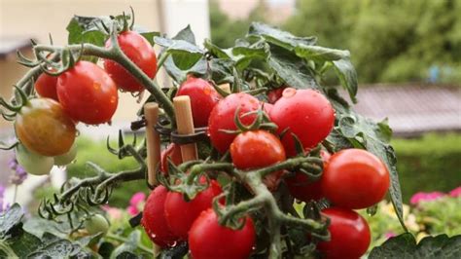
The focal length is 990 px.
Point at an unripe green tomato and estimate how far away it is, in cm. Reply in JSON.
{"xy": [33, 161], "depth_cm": 53.6}
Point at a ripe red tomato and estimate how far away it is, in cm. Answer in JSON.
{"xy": [302, 118], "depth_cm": 50.5}
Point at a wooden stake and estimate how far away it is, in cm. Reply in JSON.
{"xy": [152, 141], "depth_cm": 57.8}
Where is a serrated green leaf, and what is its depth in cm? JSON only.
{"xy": [279, 36], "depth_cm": 66.4}
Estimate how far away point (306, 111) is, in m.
0.51
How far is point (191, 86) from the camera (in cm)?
56.4
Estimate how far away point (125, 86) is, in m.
0.55
